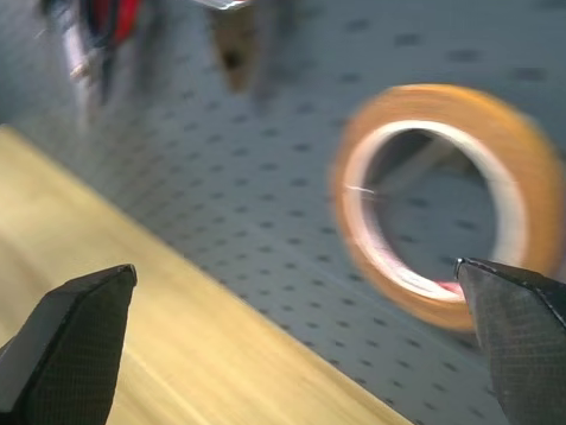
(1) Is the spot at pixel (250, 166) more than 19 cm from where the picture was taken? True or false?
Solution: true
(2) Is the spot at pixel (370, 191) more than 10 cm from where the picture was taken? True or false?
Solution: true
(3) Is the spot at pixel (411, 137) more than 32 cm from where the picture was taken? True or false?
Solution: false
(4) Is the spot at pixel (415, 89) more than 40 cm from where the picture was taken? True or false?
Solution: false
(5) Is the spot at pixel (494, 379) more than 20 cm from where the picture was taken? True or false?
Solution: false
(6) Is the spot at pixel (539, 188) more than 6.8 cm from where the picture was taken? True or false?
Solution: true
